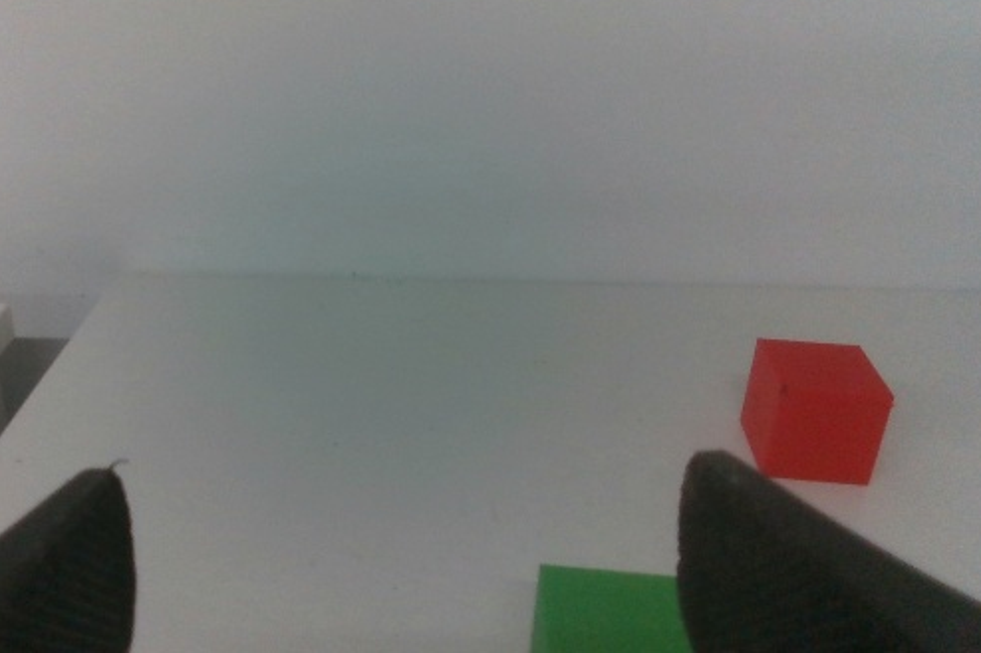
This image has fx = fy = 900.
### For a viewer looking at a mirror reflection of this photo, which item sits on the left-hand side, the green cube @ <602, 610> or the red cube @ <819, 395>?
the red cube

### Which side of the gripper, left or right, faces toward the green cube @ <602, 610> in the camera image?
right

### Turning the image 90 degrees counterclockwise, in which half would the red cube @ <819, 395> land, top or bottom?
top

